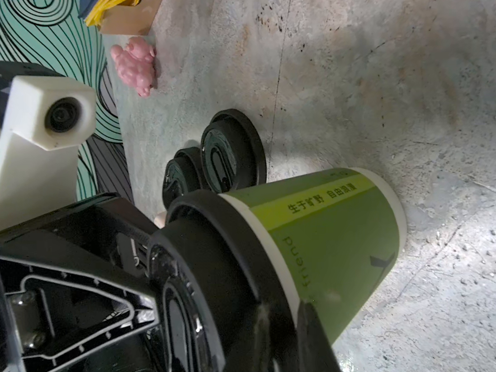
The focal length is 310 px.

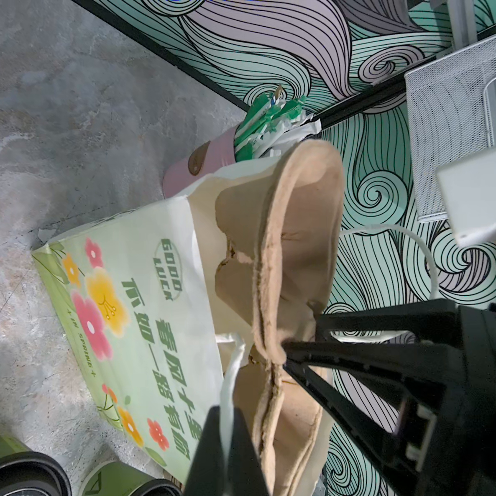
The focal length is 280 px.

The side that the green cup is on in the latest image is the left.
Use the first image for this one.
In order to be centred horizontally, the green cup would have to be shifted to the left.
